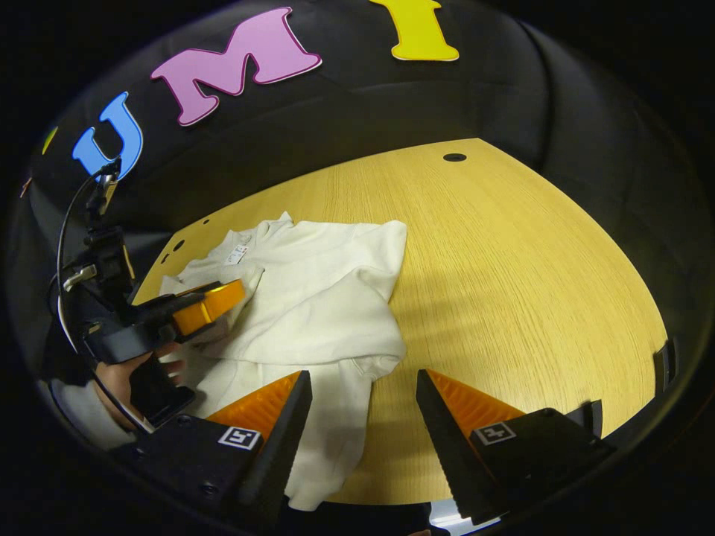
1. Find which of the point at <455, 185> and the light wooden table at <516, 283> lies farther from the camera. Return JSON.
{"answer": "point at <455, 185>"}
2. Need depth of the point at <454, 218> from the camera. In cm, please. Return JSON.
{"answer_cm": 33.7}
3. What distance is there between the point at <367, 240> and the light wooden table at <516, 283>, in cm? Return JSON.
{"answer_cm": 20.1}
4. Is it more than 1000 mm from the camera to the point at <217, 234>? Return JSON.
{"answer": false}
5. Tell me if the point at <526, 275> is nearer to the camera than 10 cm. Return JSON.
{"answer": false}
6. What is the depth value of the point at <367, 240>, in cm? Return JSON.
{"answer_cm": 31.9}
